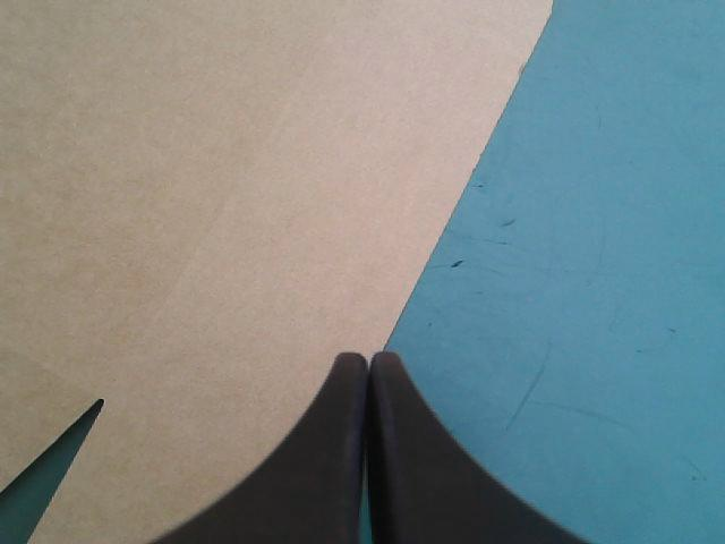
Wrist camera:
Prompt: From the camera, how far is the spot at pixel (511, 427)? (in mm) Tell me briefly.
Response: Measured from the camera, the spot at pixel (511, 427) is 251 millimeters away.

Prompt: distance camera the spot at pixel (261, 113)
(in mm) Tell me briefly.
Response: From where the picture was taken, the spot at pixel (261, 113) is about 289 millimeters away.

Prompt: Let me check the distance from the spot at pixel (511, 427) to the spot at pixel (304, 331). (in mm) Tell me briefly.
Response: Between the spot at pixel (511, 427) and the spot at pixel (304, 331), the distance is 103 millimeters.

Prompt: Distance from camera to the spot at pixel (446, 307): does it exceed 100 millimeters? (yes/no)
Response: Yes

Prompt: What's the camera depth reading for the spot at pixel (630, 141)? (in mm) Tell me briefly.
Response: Along the camera's viewing axis, the spot at pixel (630, 141) is 283 millimeters out.

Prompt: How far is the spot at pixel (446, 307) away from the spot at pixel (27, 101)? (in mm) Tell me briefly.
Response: distance from the spot at pixel (446, 307) to the spot at pixel (27, 101) is roughly 239 millimeters

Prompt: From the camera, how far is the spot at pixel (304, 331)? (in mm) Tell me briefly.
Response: The camera is separated from the spot at pixel (304, 331) by 262 millimeters.

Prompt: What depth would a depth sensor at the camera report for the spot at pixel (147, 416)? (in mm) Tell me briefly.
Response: In this image, the depth of the spot at pixel (147, 416) is roughly 253 millimeters.

